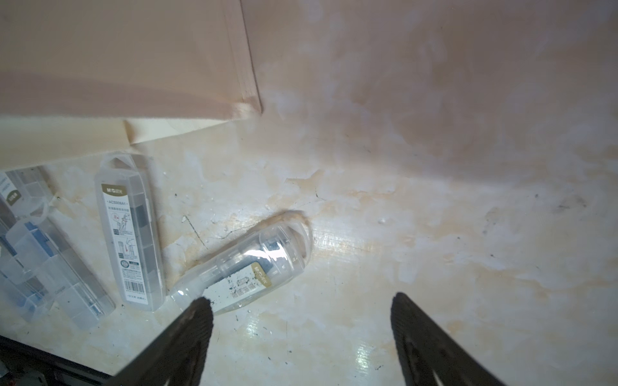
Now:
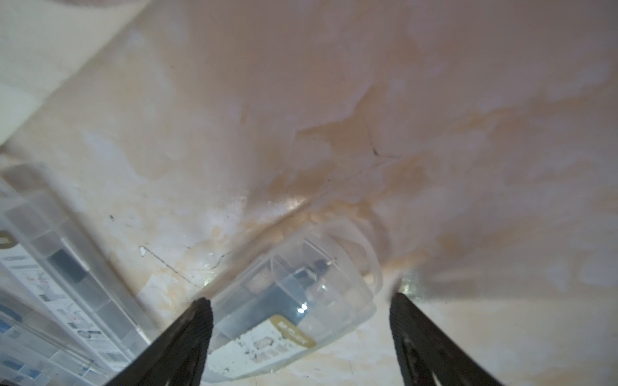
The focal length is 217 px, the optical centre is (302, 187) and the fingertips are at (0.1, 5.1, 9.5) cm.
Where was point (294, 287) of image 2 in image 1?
[268, 249]
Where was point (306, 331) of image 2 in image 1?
[269, 276]
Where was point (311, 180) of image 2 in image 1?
[287, 201]
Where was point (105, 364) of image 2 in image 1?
[122, 293]
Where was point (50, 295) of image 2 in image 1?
[121, 230]
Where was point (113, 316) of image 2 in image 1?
[150, 255]
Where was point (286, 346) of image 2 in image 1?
[255, 284]
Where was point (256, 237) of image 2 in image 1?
[252, 224]
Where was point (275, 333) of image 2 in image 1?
[251, 274]
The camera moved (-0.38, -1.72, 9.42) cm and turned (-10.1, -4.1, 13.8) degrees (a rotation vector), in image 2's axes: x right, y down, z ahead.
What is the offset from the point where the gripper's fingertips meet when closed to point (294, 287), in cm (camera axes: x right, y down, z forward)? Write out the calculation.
In image 1: (268, 249)
Lens distortion: small
Without the rotation = (268, 249) rotated by (10.1, 4.1, -13.8) degrees = (295, 213)
Shift in y = 213 − 287 = -74 px
Pixels from centre = 213 − 187 = 26 px
Depth = (focal length × move down − pixels from centre × move ahead) ÷ shift = (217 × (-1.72) − 26 × 9.42) ÷ (-74) = (-373.24 − 244.92) ÷ (-74) = -618.16 ÷ (-74) = 8.4 cm
Right of the camera ≈ -0.3 cm
Down from the camera ≈ 3.6 cm
From the fingertips = (right, down, depth) − fingertips = (-0.3, 3.6, 8.4) − (0.1, 5.1, 9.5) = (-0.4, -1.5, -1.1) cm
Would closing now pinch that exact spot? no
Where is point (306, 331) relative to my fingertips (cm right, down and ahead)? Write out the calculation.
In image 1: (269, 276)
Lens distortion: small
Without the rotation = (269, 276) rotated by (10.1, 4.1, -13.8) degrees = (302, 237)
Shift in y = 237 − 331 = -94 px
Pixels from centre = 237 − 187 = 50 px
Depth = (focal length × move down − pixels from centre × move ahead) ÷ shift = (217 × (-1.72) − 50 × 9.42) ÷ (-94) = (-373.24 − 471) ÷ (-94) = -844.24 ÷ (-94) = 9.0 cm
Right of the camera ≈ 0.2 cm
Down from the camera ≈ 5.6 cm
From the fingertips = (right, down, depth) − fingertips = (0.2, 5.6, 9.0) − (0.1, 5.1, 9.5) = (0.1, 0.5, -0.5) cm
Would closing now pinch that exact spot? yes
